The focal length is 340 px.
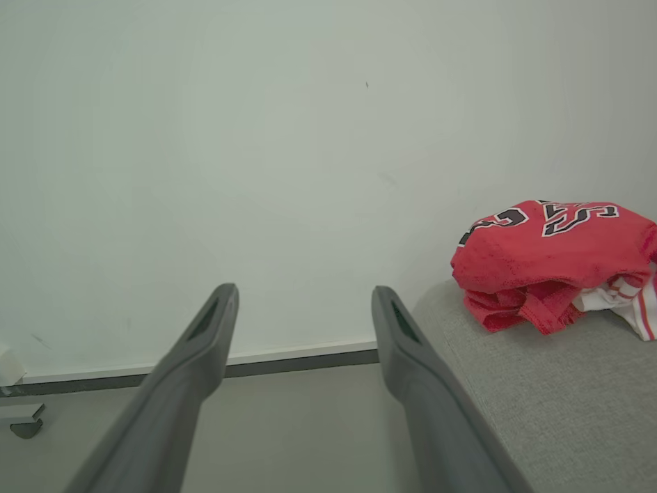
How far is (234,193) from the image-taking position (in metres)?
0.656

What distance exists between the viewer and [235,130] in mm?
615

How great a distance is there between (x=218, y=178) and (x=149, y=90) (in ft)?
0.600

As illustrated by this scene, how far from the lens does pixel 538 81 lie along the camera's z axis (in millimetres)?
582

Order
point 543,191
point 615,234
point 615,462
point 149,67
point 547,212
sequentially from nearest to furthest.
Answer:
point 615,462
point 615,234
point 547,212
point 149,67
point 543,191

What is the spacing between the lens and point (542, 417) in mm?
249

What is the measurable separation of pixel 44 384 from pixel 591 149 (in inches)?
52.94

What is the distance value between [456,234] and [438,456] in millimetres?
663

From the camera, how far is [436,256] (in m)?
0.701

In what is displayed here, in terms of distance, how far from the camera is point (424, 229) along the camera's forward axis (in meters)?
0.680

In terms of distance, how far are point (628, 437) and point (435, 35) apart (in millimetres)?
572

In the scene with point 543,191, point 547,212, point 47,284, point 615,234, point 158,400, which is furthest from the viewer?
point 47,284

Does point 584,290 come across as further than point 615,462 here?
Yes

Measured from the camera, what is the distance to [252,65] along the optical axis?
57.8 cm

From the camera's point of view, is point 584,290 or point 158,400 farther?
point 584,290

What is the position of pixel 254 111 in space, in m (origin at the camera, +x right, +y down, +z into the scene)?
(-0.130, -0.235, 0.604)

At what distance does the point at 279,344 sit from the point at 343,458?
0.288 metres

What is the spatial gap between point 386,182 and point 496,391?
0.435 metres

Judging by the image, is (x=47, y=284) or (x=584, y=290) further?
(x=47, y=284)

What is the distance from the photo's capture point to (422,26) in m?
0.557

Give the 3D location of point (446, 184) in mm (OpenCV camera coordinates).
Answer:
(215, -112, 647)

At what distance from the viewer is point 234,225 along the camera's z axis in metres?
0.679

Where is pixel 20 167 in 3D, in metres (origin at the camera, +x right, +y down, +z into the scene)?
(-0.610, -0.159, 0.638)
